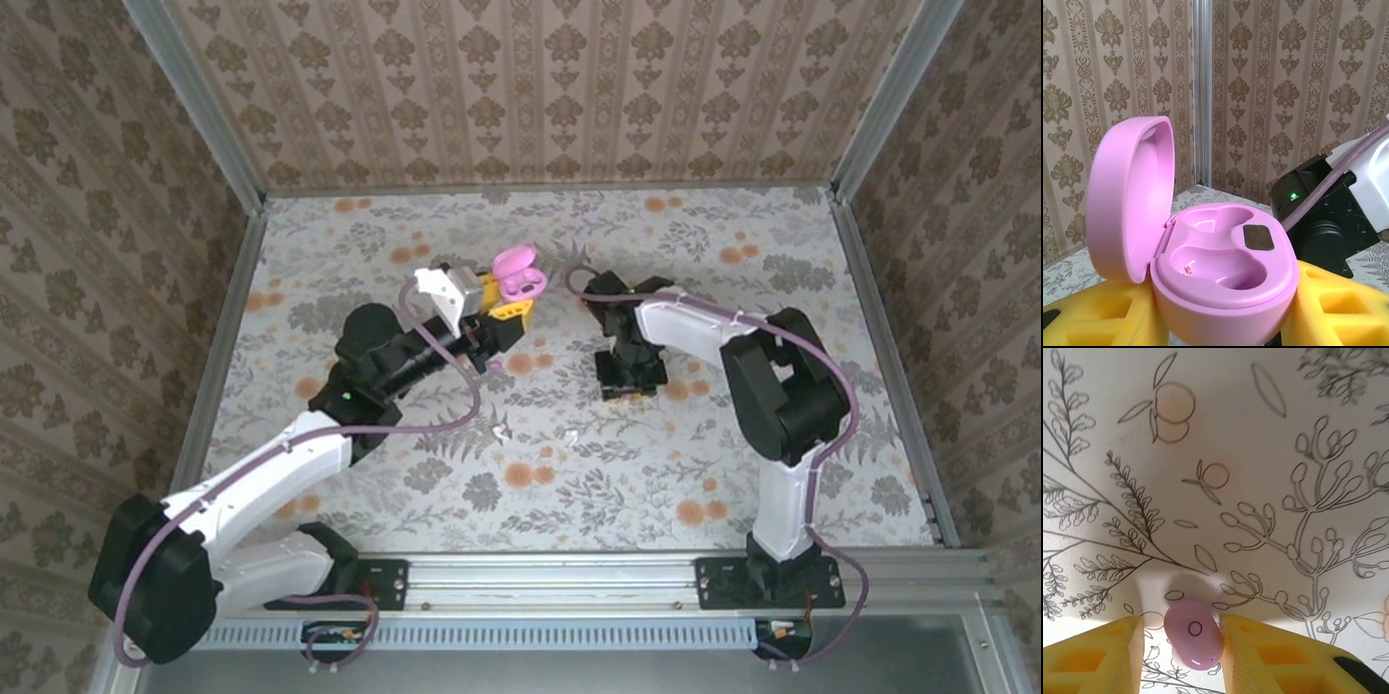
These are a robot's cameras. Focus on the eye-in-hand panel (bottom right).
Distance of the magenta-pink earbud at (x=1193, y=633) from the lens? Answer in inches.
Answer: 3.5
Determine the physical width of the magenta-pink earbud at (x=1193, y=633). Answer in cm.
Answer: 1.7
